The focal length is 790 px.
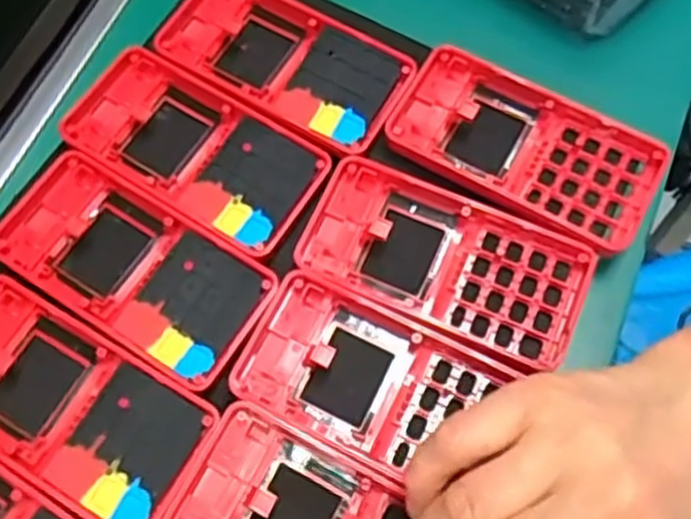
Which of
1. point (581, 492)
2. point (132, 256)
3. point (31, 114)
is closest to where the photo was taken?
point (581, 492)

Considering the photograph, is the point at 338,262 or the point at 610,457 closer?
the point at 610,457

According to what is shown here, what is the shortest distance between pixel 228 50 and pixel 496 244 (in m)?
0.169

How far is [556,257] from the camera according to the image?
1.180ft

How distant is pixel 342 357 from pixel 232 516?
7.9cm

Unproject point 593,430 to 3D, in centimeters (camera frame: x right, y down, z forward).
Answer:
(7.9, 5.4, 25.6)

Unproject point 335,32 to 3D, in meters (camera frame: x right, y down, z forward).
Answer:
(-0.005, -0.114, 0.396)

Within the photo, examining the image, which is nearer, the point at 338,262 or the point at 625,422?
the point at 625,422

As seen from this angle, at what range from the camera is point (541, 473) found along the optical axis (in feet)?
0.847

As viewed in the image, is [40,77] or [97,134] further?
[40,77]

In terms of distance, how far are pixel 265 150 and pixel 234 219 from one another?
38 millimetres

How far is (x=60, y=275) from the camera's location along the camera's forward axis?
355mm

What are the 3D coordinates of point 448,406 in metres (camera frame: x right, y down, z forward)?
(0.043, 0.061, 0.335)

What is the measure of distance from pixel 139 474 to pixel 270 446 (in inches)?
2.11

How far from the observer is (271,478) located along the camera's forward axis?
0.324m

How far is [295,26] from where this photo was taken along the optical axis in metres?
0.408

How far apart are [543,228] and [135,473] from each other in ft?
0.667

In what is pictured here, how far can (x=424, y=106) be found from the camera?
390 millimetres

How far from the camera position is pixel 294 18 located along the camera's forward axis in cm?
40.6

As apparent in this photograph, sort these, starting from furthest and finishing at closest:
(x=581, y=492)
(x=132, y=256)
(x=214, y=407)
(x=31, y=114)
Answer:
(x=31, y=114) > (x=132, y=256) > (x=214, y=407) > (x=581, y=492)

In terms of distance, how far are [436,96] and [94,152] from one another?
0.169 meters

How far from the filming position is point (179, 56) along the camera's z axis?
39.3 cm

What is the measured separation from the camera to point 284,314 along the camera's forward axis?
1.130 feet
